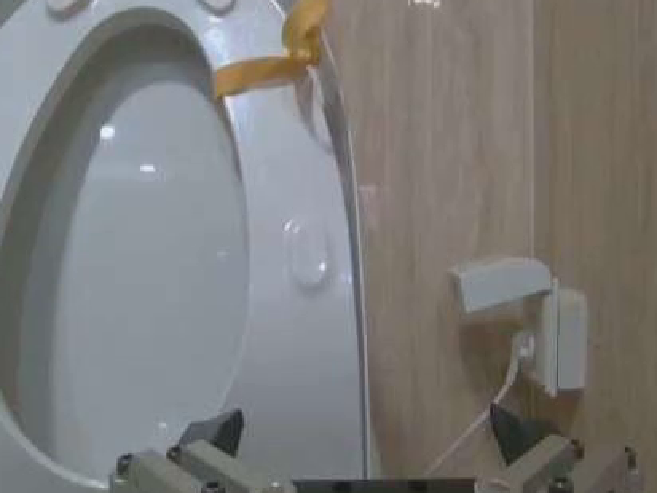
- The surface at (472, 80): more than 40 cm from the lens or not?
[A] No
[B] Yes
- B
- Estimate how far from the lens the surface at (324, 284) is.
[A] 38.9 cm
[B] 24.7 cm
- A
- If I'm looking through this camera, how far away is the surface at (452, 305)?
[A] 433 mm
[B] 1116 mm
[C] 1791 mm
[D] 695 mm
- D
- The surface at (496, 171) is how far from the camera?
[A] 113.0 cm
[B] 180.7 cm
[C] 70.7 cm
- C
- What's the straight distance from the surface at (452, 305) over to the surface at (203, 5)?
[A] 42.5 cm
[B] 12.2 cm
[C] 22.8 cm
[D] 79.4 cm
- A
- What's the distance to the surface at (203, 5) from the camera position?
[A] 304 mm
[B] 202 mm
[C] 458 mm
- C
